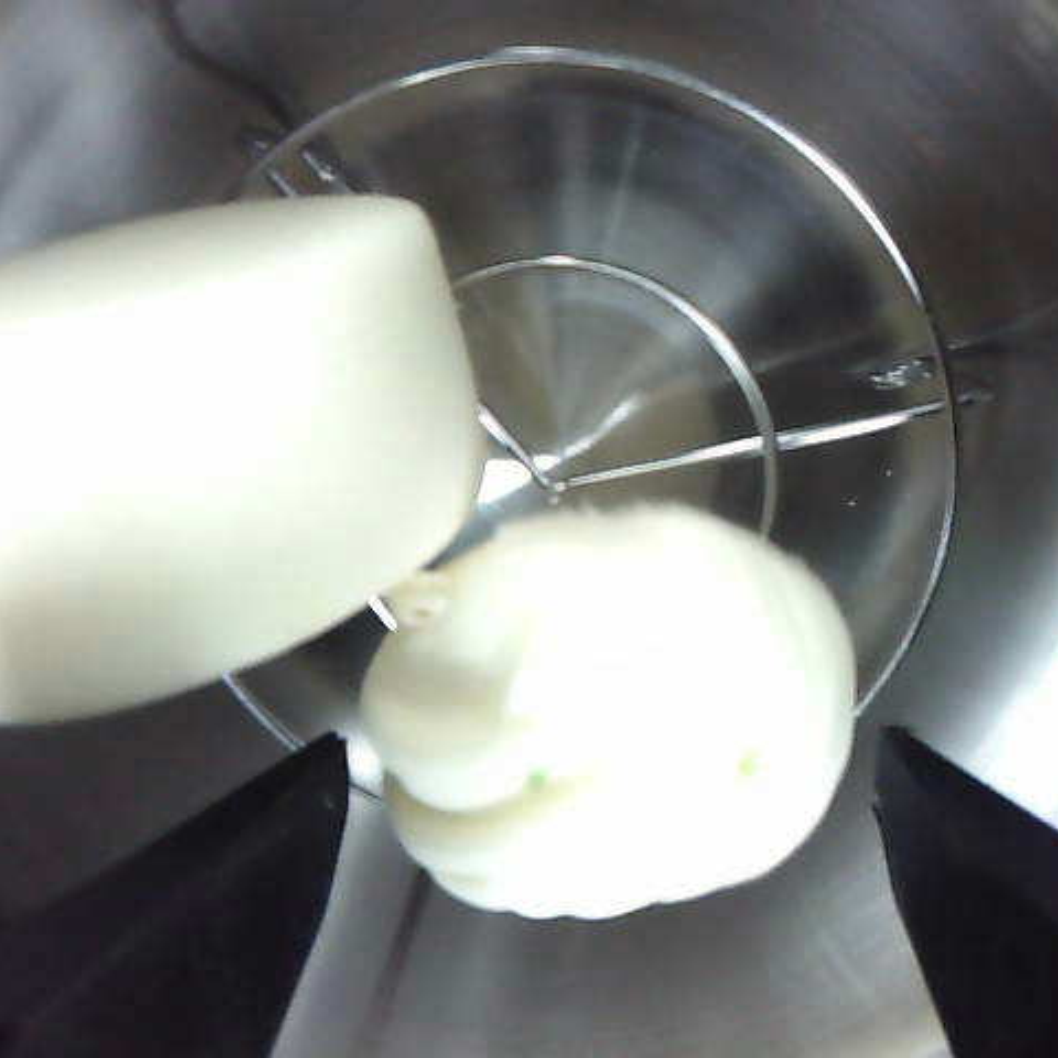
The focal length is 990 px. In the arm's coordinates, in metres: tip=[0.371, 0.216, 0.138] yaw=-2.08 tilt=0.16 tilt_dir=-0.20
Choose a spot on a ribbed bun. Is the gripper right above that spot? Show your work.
Ribbed bun: at (616, 704)
Going straight down, the gripper lands at: (618, 764)
Offset right in the image ≈ 0.000 m
Offset up in the image ≈ 0.012 m
Image right, in the arm's axes = (cos(yaw), sin(yaw)) = (cos(-2.08), sin(-2.08)) = (-0.487, -0.873)
Image up, in the arm's axes = (-sin(yaw), cos(yaw)) = (0.873, -0.487)
Move = offset right * image right + offset up * image up = 0.000 * (-0.487, -0.873) + 0.012 * (0.873, -0.487) = (0.010, -0.006) m
New position = tip + move = (0.371, 0.216) + (0.010, -0.006) = (0.381, 0.210) m
Distance to move = sqrt(0.010^2 + (-0.006)^2) = 0.012 m
Lined up (within 0.02 m)? 0.012 < 0.02, so yes
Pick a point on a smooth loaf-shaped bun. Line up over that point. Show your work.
Smooth loaf-shaped bun: at (155, 486)
Going straight down, the gripper lands at: (618, 764)
Offset right in the image ≈ -0.040 m
Offset up in the image ≈ 0.039 m
Image right, in the arm's axes = (cos(yaw), sin(yaw)) = (cos(-2.08), sin(-2.08)) = (-0.487, -0.873)
Image up, in the arm's axes = (-sin(yaw), cos(yaw)) = (0.873, -0.487)
Move = offset right * image right + offset up * image up = -0.040 * (-0.487, -0.873) + 0.039 * (0.873, -0.487) = (0.054, 0.016) m
New position = tip + move = (0.371, 0.216) + (0.054, 0.016) = (0.425, 0.232) m
Distance to move = sqrt(0.054^2 + 0.016^2) = 0.056 m
Already lined up (within 0.02 m)? 0.056 >= 0.02, so no
